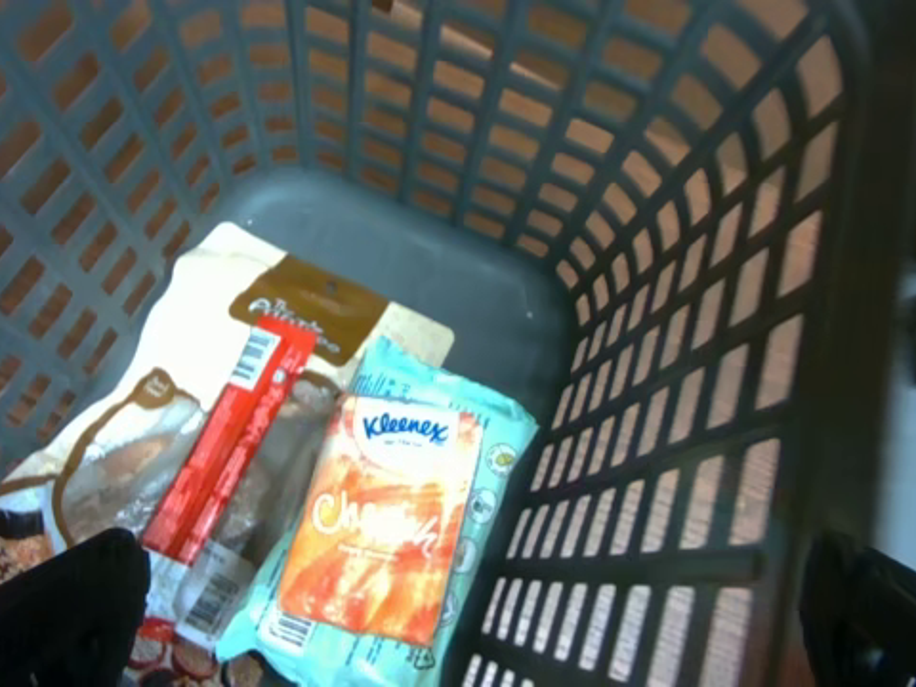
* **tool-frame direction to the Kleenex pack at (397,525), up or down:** down
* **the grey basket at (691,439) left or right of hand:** right
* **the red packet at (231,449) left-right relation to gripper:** left
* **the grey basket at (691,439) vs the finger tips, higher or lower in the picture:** higher
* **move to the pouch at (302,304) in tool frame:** 0.092 m left, 0.061 m down, 0.253 m forward
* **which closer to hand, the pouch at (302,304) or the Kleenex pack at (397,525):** the Kleenex pack
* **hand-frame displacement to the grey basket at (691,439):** 0.070 m right, 0.037 m down, 0.087 m forward
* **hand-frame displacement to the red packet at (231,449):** 0.111 m left, 0.102 m down, 0.171 m forward
